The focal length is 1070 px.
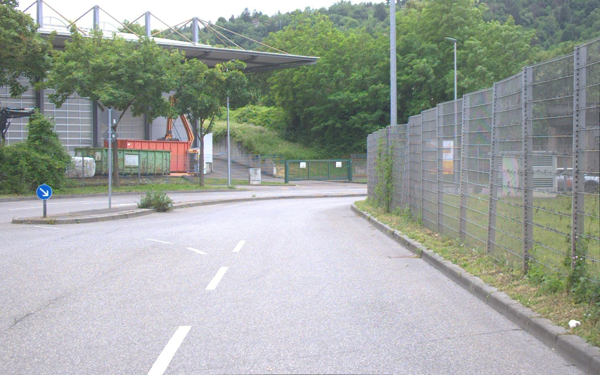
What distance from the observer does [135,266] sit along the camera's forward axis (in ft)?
52.5

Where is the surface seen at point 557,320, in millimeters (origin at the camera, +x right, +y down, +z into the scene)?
(2337, 1222, 9637)

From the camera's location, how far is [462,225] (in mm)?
18599

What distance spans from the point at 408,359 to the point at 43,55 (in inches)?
1783

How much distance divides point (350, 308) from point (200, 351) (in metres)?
3.03

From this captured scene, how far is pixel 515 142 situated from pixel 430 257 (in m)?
3.93

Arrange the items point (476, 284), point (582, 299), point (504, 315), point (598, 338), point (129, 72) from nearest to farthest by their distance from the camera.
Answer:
point (598, 338), point (582, 299), point (504, 315), point (476, 284), point (129, 72)

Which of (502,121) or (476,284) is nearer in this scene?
(476,284)

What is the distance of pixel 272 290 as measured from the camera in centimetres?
1293

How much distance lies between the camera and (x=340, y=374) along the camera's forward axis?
7870 millimetres

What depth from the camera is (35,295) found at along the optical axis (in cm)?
1228

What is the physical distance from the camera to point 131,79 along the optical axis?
60033 millimetres

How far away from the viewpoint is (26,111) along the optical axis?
206ft

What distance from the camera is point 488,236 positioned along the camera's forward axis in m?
16.1

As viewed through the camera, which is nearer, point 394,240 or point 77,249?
point 77,249

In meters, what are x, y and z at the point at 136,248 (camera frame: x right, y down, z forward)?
(-2.92, 1.16, 19.34)

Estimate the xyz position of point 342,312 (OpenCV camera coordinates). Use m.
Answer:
(0.46, 1.34, 11.17)

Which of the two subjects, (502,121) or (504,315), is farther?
(502,121)

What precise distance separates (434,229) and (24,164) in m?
34.9

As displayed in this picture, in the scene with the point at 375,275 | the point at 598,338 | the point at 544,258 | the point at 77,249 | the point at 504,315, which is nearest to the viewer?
the point at 598,338

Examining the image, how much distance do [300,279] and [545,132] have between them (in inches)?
156

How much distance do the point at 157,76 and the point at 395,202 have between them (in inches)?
1130

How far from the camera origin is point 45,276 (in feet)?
47.5
